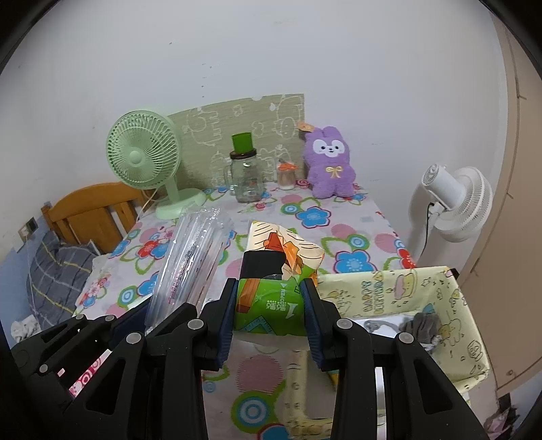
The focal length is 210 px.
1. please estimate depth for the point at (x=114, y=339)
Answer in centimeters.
8.5 centimeters
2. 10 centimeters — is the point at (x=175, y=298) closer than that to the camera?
no
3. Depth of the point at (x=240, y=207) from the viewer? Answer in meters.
0.559 meters
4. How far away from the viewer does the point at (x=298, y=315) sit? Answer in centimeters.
10.0 centimeters
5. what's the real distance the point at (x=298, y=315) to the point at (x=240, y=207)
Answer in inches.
18.9 inches
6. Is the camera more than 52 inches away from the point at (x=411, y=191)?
no
